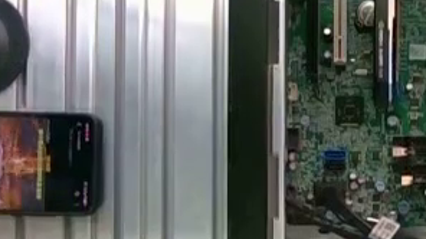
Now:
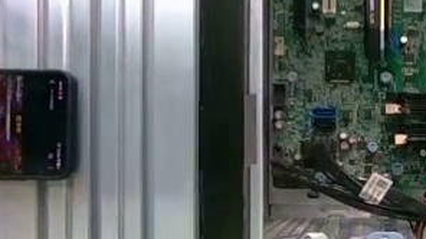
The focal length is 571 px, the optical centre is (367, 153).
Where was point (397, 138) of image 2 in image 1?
[404, 179]
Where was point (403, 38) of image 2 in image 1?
[409, 84]
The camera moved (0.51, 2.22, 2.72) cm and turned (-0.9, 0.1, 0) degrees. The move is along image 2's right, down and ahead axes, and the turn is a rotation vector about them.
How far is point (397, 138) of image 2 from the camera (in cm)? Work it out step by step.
Match in image 1: (404, 179)
Lens distortion: small
Without the rotation = (404, 179) rotated by (0.9, -0.1, 0) degrees = (403, 170)
Shift in y = 170 - 138 = 32 px
Pixels from centre = 170 - 153 = 17 px
Depth = (focal length · move down - pixels from centre · move ahead) / shift = (571 · 2.22 - 17 · 2.72) / 32 = (1267.62 - 46.24) / 32 = 1221.38 / 32 = 38.2 cm
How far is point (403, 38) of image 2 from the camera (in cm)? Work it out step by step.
Match in image 1: (409, 84)
Lens distortion: small
Without the rotation = (409, 84) rotated by (0.9, -0.1, 0) degrees = (408, 75)
Shift in y = 75 - 38 = 37 px
Pixels from centre = 75 - 153 = -78 px
Depth = (focal length · move down - pixels from centre · move ahead) / shift = (571 · 2.22 - (-78) · 2.72) / 37 = (1267.62 - (-212.16)) / 37 = 1479.78 / 37 = 40.0 cm
